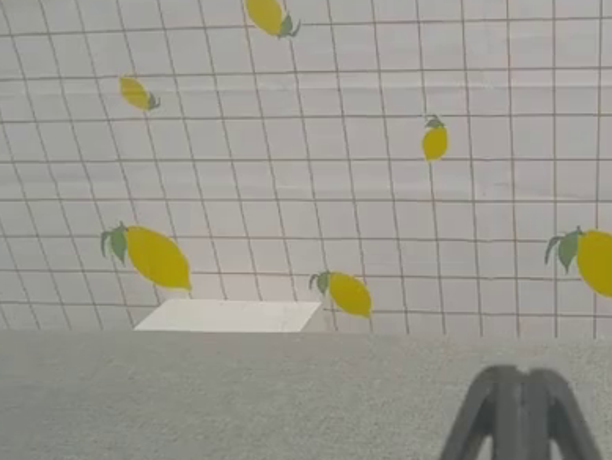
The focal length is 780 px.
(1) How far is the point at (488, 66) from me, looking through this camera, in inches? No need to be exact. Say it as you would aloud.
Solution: Thirty-four inches
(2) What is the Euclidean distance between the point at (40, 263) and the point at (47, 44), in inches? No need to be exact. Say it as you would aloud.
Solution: Twelve inches
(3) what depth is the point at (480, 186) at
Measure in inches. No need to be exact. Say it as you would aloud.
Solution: Thirty-six inches
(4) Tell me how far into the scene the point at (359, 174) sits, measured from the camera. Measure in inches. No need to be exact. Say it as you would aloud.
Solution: Thirty-eight inches
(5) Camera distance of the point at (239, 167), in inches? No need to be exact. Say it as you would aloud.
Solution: Forty inches
